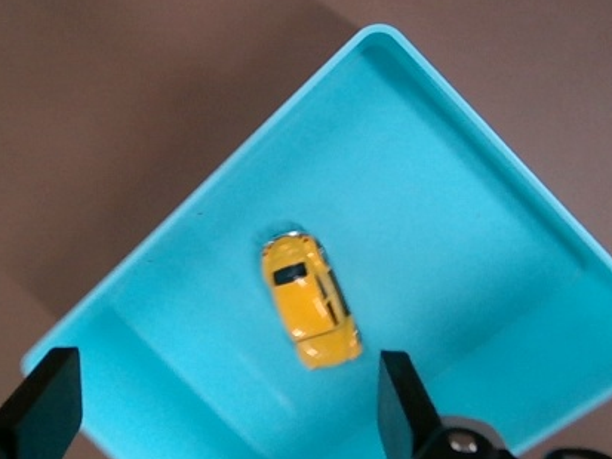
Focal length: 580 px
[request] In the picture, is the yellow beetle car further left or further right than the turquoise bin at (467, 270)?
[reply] left
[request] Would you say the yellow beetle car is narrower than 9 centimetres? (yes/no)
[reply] yes
